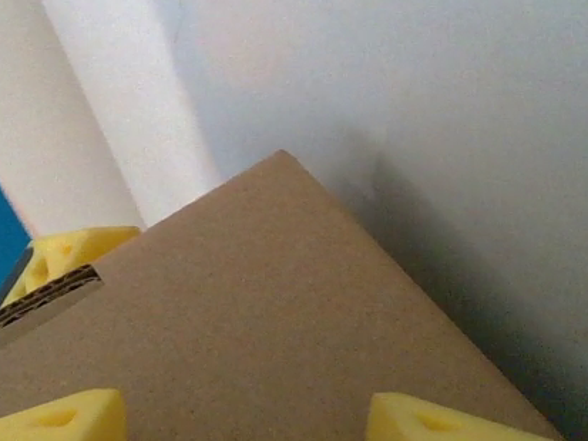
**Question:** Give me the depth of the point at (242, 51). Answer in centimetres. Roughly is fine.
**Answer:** 17 cm

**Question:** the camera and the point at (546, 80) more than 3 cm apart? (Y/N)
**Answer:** Y

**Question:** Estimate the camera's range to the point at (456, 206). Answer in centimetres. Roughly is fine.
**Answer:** 12 cm

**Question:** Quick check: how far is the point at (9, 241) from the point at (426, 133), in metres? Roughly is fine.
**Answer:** 0.64 m

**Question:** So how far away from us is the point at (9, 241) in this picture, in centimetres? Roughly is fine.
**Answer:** 64 cm

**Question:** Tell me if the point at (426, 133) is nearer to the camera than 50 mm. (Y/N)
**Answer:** N

